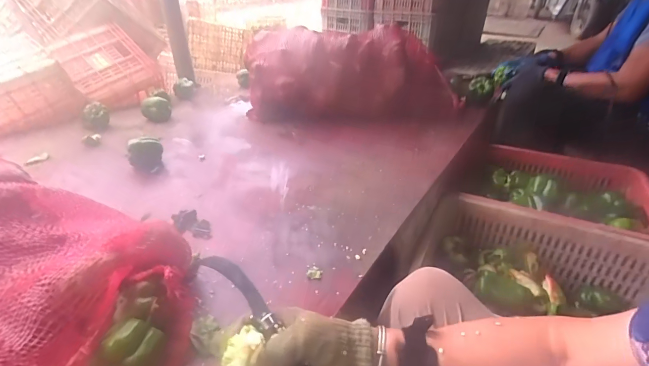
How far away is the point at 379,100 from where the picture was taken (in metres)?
1.105

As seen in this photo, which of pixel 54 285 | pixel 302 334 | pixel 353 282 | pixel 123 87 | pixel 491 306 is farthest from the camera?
pixel 123 87

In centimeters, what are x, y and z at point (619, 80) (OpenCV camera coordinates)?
(76.7, -26.7, 90.7)

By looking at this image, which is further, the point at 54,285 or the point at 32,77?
the point at 32,77

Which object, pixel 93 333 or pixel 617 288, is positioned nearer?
pixel 93 333

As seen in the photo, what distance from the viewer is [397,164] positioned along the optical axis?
0.869m

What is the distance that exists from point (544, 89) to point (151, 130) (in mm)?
1261

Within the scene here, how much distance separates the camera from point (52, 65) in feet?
3.708

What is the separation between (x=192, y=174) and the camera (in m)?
0.915

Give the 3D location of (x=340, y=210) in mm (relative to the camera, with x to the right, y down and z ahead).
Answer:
(34, 56, 729)

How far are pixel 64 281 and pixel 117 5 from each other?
1.484 metres

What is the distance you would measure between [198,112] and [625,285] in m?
1.392

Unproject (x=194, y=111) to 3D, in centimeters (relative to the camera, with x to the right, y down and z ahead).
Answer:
(-50.7, -27.6, 135.7)

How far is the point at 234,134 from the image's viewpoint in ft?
3.770

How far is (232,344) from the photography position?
12.44 inches

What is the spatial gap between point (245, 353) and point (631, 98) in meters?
1.097

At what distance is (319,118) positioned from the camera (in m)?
1.142

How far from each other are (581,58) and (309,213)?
1.058 meters

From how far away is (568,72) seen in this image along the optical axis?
1.009 metres

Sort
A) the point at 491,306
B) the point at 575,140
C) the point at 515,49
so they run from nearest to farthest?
the point at 491,306, the point at 575,140, the point at 515,49

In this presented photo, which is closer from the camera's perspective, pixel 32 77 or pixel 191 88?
pixel 32 77

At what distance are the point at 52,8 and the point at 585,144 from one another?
1.973m

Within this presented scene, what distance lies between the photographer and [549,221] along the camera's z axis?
803 mm
